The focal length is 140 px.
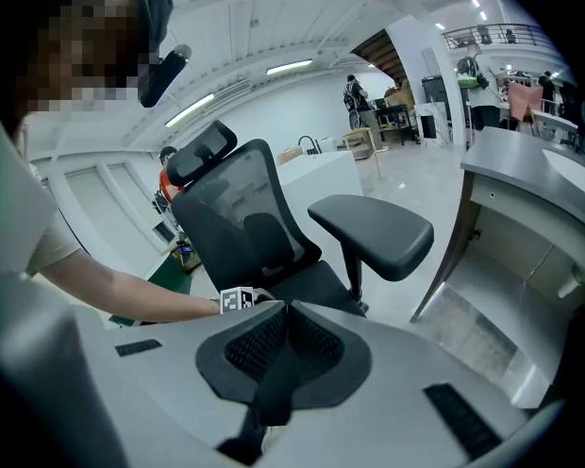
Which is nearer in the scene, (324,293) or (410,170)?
(324,293)

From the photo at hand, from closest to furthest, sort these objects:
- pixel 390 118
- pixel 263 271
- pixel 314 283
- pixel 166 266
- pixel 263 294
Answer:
pixel 263 294 → pixel 314 283 → pixel 263 271 → pixel 166 266 → pixel 390 118

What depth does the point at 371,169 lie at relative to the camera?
6.563 ft

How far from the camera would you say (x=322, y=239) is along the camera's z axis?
1338 mm

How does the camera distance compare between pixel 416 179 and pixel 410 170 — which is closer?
pixel 416 179

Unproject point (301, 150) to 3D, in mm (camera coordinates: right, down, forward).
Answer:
(238, -2236, 3500)

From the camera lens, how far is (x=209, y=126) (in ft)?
1.554

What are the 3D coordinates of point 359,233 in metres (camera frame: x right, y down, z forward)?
(0.077, 0.000, 0.154)

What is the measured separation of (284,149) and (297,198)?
3572 millimetres

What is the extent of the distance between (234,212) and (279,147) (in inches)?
165.72

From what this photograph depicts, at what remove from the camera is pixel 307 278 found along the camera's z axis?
1.782 ft

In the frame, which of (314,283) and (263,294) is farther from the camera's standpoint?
(314,283)

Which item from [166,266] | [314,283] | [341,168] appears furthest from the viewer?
[166,266]

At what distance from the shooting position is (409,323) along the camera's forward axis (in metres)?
0.537

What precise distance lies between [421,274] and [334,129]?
200.06 inches

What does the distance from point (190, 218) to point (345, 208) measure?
63.0 centimetres

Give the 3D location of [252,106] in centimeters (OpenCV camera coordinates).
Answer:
(-113.5, -359.4, 313.9)

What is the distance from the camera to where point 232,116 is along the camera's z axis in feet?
10.243

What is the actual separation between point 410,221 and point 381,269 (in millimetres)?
67

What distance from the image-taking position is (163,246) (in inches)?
85.43

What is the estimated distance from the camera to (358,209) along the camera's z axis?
198mm

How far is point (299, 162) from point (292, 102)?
340.5cm

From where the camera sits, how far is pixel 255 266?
575 mm
